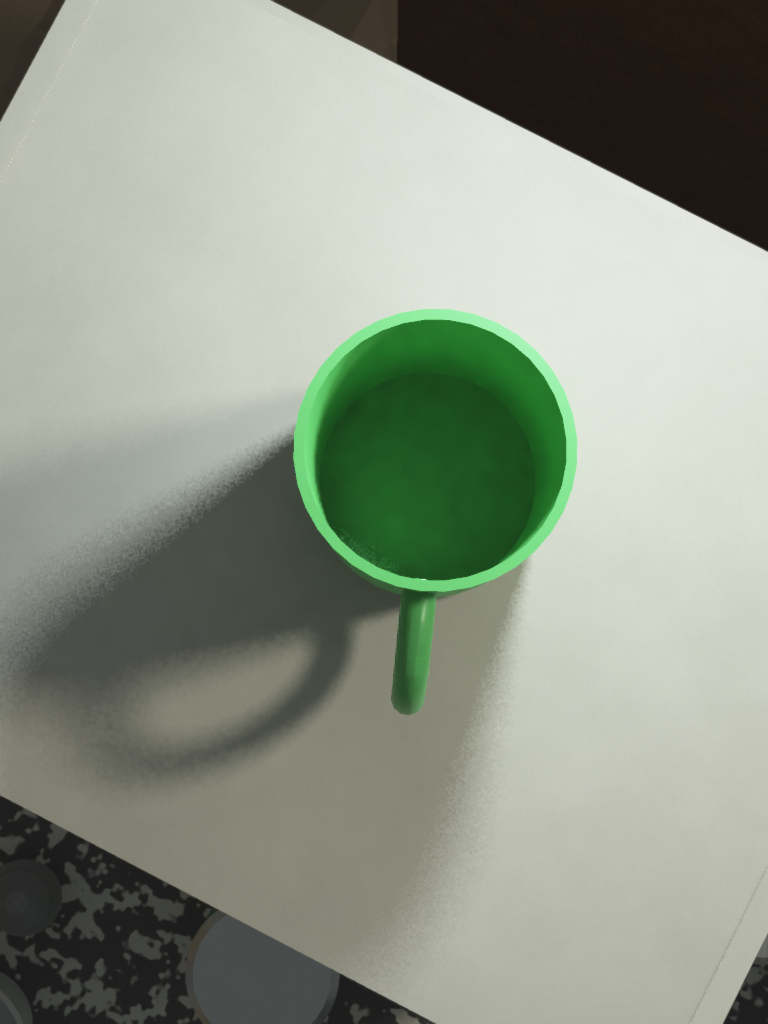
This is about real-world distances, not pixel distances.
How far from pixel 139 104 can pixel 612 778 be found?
280mm

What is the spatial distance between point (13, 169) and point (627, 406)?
0.736ft

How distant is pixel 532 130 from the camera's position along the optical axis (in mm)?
1540

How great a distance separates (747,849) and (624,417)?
0.15 m

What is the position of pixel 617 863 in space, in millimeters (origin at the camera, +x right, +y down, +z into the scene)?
(78, 117, 613)

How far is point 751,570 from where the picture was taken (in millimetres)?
619

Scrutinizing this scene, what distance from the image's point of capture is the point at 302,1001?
2.874ft

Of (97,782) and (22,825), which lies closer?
(97,782)

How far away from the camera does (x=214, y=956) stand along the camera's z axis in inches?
34.54

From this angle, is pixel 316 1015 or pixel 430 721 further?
pixel 316 1015

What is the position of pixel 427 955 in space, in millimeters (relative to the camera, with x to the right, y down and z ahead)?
(14, 148, 612)

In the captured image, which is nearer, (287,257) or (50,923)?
(287,257)

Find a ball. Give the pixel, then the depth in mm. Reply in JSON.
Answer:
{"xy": [28, 897], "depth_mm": 950}

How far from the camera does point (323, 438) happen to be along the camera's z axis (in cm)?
59.7

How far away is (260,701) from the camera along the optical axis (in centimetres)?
61.7

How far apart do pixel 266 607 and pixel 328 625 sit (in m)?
0.02

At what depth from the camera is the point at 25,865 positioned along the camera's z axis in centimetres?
96.1

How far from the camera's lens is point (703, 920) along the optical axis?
2.008ft
